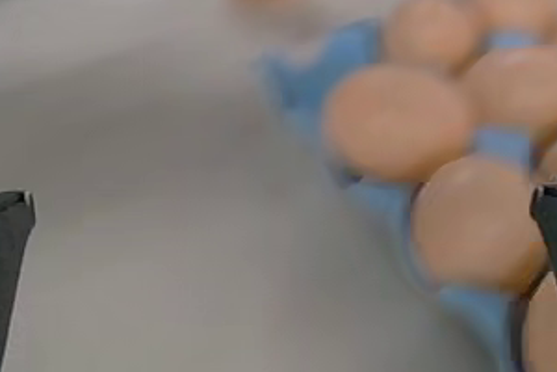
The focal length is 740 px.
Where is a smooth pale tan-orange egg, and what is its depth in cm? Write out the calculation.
Location: (396, 119)
Opposite edges: (326, 111), (470, 135)
Span in pixels = sqrt((470 - 326)**2 + (135 - 111)**2) = 146 px
True span ~ 4.9 cm
Distance = focal length * true span / span in pixels = 740 * 4.9 / 146 = 24.8 cm
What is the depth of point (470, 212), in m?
0.217
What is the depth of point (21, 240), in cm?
9.8
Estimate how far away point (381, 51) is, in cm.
30.3
